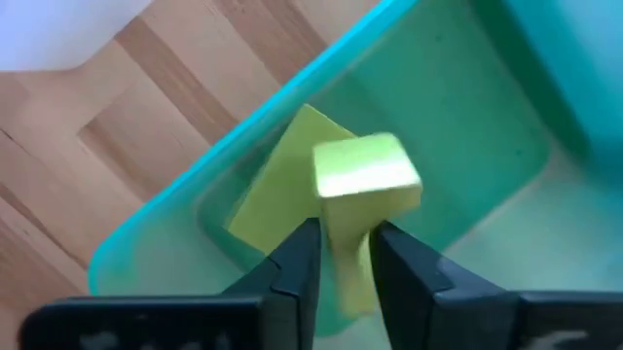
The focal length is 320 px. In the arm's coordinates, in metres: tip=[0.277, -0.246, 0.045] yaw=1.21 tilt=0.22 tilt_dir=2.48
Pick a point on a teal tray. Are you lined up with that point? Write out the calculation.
Teal tray: pixel (156, 233)
Spot straight below the gripper: (347, 230)
Offset right in the image ≈ -0.088 m
Offset up in the image ≈ -0.017 m
Image right, in the arm's axes = (cos(yaw), sin(yaw)) = (cos(1.21), sin(1.21)) = (0.353, 0.936)
Image up, in the arm's axes = (-sin(yaw), cos(yaw)) = (-0.936, 0.353)
Move = offset right × image right + offset up × image up = -0.088 × (0.353, 0.936) + (-0.017) × (-0.936, 0.353) = (-0.015, -0.088) m
Goal = tip + move = (0.277, -0.246) + (-0.015, -0.088) = (0.262, -0.334) m
Length of the move = √((-0.015)² + (-0.088)²) = 0.089 m
Lined up (within 0.02 m)? 0.089 ≥ 0.02, so no
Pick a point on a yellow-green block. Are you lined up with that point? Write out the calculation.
Yellow-green block: pixel (365, 185)
Spot straight below the gripper: (347, 230)
Offset right in the image ≈ 0.003 m
Offset up in the image ≈ 0.018 m
Image right, in the arm's axes = (cos(yaw), sin(yaw)) = (cos(1.21), sin(1.21)) = (0.353, 0.936)
Image up, in the arm's axes = (-sin(yaw), cos(yaw)) = (-0.936, 0.353)
Move = offset right × image right + offset up × image up = 0.003 × (0.353, 0.936) + 0.018 × (-0.936, 0.353) = (-0.016, 0.009) m
Goal = tip + move = (0.277, -0.246) + (-0.016, 0.009) = (0.261, -0.237) m
Length of the move = √((-0.016)² + 0.009²) = 0.018 m
Lined up (within 0.02 m)? 0.018 < 0.02, so yes
